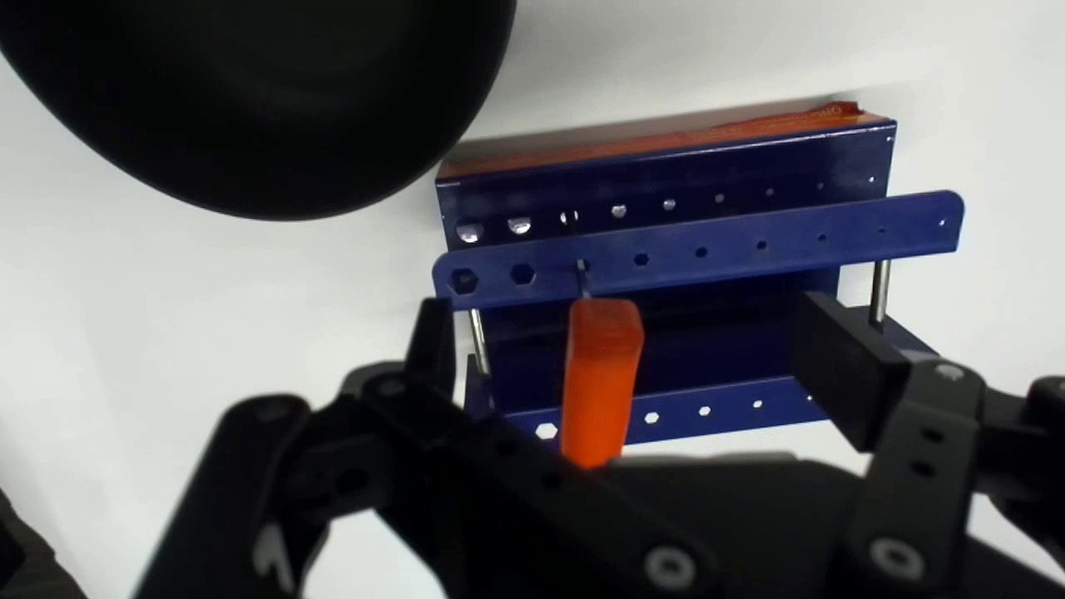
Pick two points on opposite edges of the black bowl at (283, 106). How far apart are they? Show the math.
Actual size: about 14.8 cm
Edge pixels: (51, 109), (478, 109)
Apparent size = 478 - 51 = 427 px
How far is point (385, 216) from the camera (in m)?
0.30
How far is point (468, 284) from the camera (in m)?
0.23
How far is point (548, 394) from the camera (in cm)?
26.1
